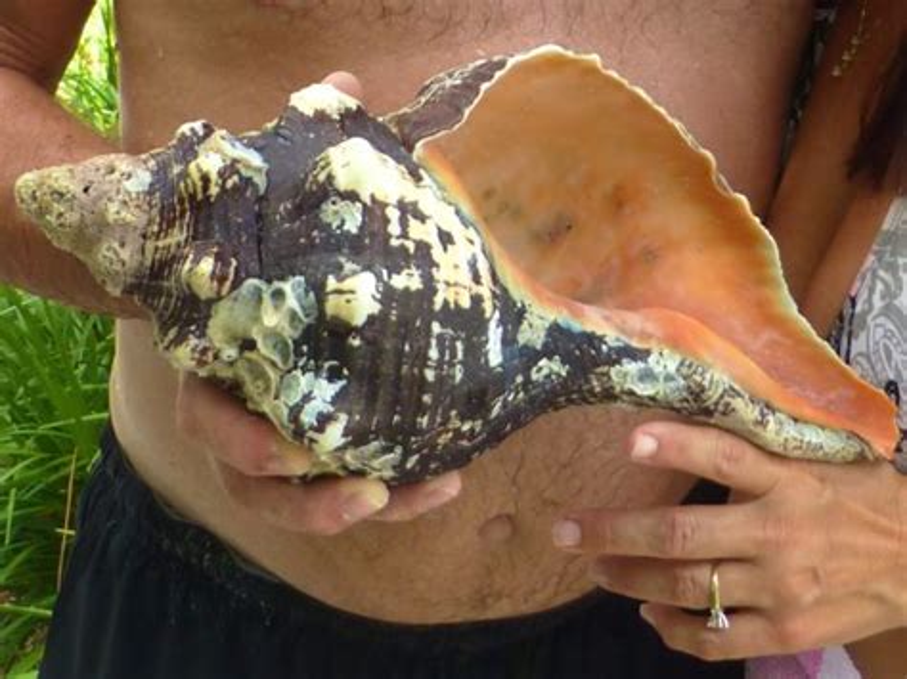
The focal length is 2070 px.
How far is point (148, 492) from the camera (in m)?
0.947
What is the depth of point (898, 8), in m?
0.821
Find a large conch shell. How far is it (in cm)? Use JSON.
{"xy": [462, 268], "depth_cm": 64.9}
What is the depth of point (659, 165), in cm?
77.2
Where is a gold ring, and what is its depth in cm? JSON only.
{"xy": [716, 603], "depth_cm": 77.3}
